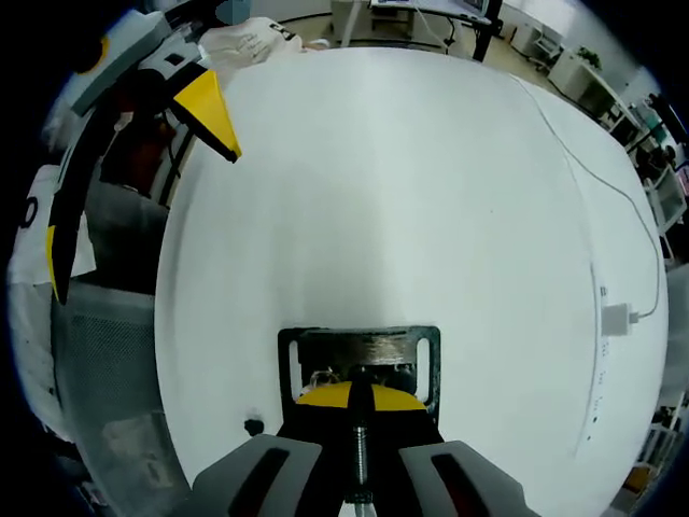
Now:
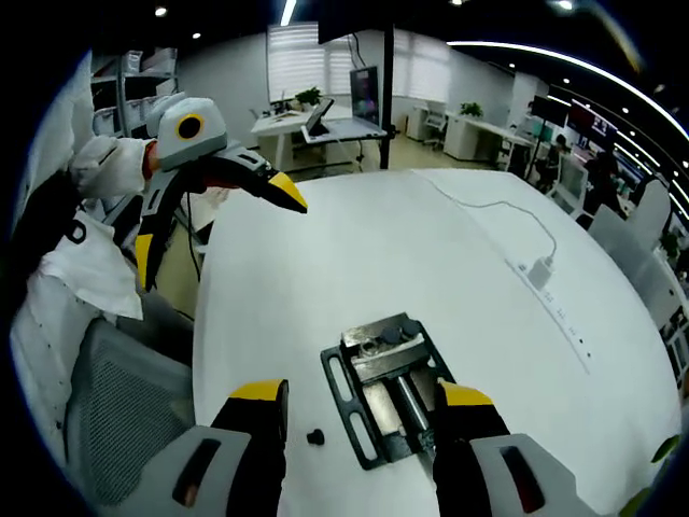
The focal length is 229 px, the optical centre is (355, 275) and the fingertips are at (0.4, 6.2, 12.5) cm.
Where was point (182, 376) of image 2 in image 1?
[146, 308]
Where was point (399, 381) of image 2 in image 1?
[356, 429]
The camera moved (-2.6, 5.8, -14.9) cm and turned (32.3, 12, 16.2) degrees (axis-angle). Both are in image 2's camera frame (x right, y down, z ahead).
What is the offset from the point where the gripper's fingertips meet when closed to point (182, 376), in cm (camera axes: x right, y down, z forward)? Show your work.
In image 1: (146, 308)
Lens distortion: too large to triangulate
Estimated depth ≈ 21.8 cm
Right of the camera ≈ -23.2 cm
Down from the camera ≈ 13.4 cm
From the fingertips = (right, down, depth) - fingertips = (-23.2, 13.4, 21.8) - (0.4, 6.2, 12.5) = (-23.6, 7.2, 9.3) cm
Between the fingers? no
